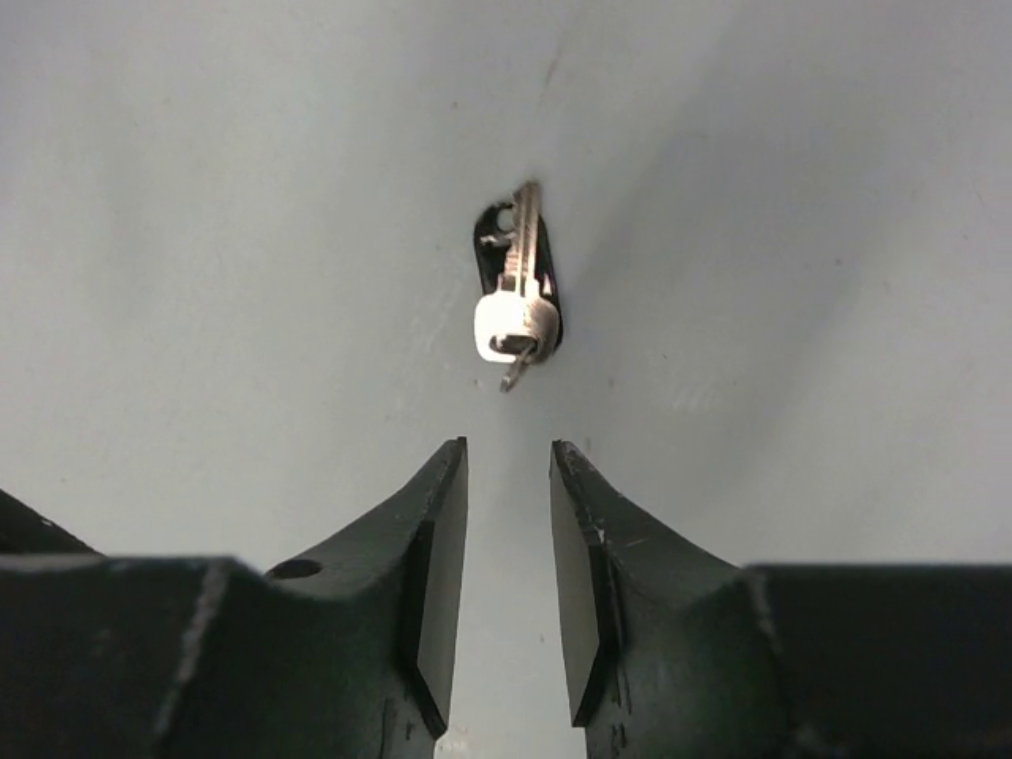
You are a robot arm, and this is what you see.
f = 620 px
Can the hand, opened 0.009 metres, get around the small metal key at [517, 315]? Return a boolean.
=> False
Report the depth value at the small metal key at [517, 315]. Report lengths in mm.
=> 188 millimetres
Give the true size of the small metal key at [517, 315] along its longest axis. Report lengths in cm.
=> 5.1 centimetres
